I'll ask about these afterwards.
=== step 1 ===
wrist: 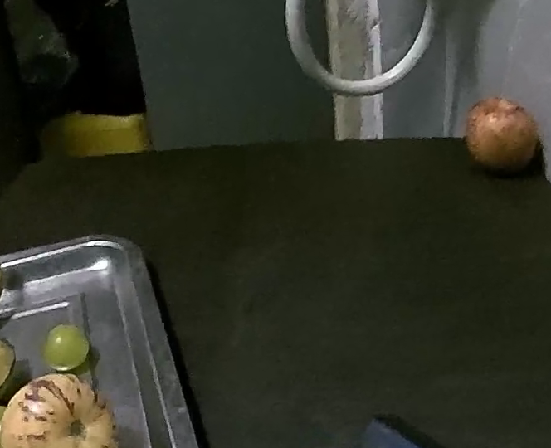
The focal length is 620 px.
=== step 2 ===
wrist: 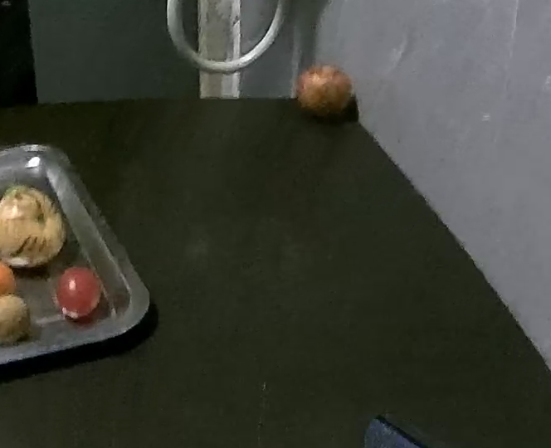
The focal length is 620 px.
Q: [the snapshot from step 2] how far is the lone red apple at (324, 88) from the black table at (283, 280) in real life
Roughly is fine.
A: Roughly 13 inches.
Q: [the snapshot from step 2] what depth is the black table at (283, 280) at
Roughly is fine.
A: Roughly 17 inches.
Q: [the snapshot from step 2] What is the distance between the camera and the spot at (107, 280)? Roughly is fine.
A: Roughly 16 inches.
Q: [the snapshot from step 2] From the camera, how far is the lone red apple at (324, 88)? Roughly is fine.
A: Roughly 27 inches.
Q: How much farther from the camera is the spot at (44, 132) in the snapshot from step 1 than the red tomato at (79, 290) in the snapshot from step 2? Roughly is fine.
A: 53 inches.
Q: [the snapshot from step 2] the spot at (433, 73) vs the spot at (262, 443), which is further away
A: The spot at (433, 73).
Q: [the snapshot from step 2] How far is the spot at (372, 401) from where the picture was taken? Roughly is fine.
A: Roughly 13 inches.
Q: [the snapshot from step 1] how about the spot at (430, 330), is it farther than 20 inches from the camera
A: No.
